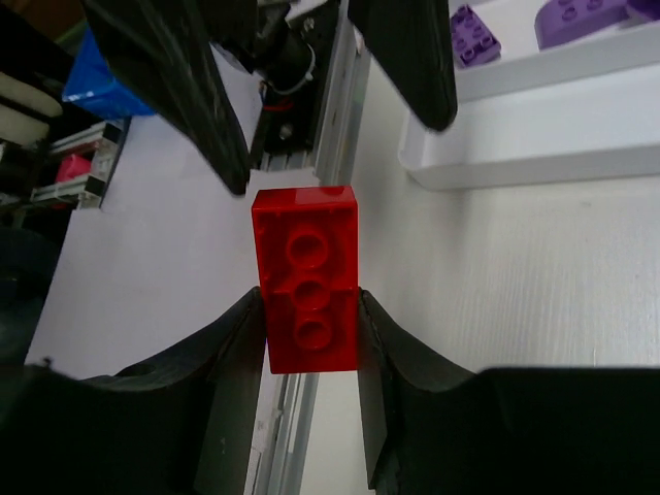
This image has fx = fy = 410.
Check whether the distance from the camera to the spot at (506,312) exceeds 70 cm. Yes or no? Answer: No
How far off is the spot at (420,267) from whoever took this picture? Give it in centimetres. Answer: Close to 33.7 cm.
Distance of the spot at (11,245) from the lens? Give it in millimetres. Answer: Roughly 928 mm.
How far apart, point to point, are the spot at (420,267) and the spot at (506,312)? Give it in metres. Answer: They're about 0.078 m apart.
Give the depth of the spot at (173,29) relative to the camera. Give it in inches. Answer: Looks like 4.0 in.
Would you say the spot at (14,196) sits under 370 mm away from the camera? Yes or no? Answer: No
